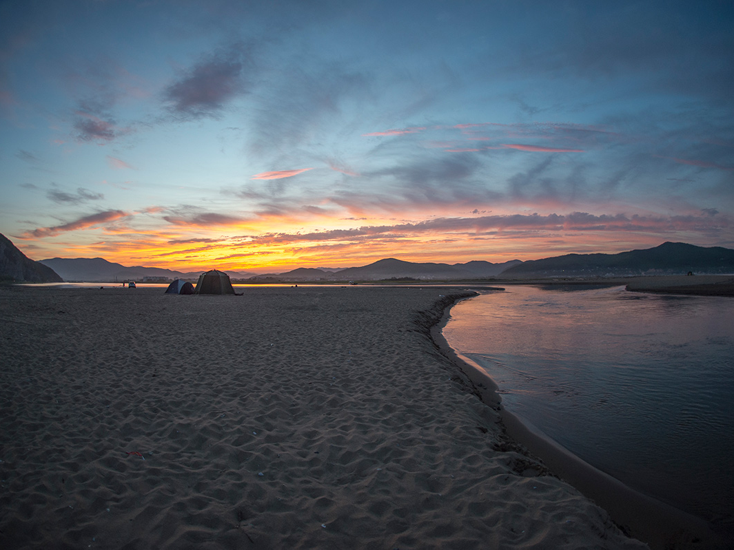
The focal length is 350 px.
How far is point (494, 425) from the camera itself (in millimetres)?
6055

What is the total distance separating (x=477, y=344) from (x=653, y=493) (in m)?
9.84

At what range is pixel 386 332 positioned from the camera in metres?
13.8

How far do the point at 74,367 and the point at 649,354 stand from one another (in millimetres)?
17568

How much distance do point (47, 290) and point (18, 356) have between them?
51556mm

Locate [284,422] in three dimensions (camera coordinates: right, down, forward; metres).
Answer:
(-1.35, 2.44, 5.66)

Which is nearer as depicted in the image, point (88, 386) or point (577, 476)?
point (577, 476)

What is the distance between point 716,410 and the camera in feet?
24.2

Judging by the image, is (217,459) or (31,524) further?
(217,459)

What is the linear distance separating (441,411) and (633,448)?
123 inches

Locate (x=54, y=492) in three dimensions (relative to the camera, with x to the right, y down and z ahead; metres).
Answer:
(-3.37, 2.35, 3.64)

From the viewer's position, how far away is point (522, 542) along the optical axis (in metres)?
3.17

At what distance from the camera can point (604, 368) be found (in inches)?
418

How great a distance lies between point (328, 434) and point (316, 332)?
8.63 m

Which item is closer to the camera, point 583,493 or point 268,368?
point 583,493

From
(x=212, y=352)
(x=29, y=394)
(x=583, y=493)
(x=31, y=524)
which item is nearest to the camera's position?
(x=31, y=524)

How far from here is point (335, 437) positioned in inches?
202

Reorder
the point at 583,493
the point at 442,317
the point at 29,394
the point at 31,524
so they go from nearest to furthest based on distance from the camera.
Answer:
the point at 31,524 < the point at 583,493 < the point at 29,394 < the point at 442,317

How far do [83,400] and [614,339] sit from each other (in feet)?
59.9

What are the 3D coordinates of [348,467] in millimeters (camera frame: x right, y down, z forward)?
(-240, 2442, 4371)

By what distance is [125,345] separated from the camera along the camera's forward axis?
10.9 metres

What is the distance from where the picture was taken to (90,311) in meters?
19.6

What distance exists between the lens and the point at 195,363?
353 inches
